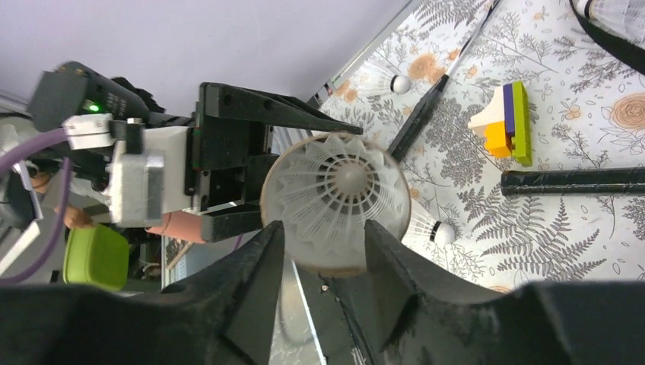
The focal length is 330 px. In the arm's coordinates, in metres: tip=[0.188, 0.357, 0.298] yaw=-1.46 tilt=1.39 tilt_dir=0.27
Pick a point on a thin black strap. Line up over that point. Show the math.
Thin black strap: at (625, 51)
Spot straight below the gripper: (333, 230)
Error right in the image ~ 0.167 m
Error up in the image ~ 0.229 m
Image right, in the arm's axes = (cos(yaw), sin(yaw)) = (cos(-1.46), sin(-1.46)) = (0.111, -0.994)
Image up, in the arm's axes = (-sin(yaw), cos(yaw)) = (0.994, 0.111)
Move = error right * image right + error up * image up = 0.167 * (0.111, -0.994) + 0.229 * (0.994, 0.111) = (0.246, -0.141) m
New position = tip + move = (0.188, 0.357) + (0.246, -0.141) = (0.434, 0.216) m
Distance to move = sqrt(0.246**2 + (-0.141)**2) = 0.284 m
Lined up before the move (within 0.02 m)? 0.284 >= 0.02, so no
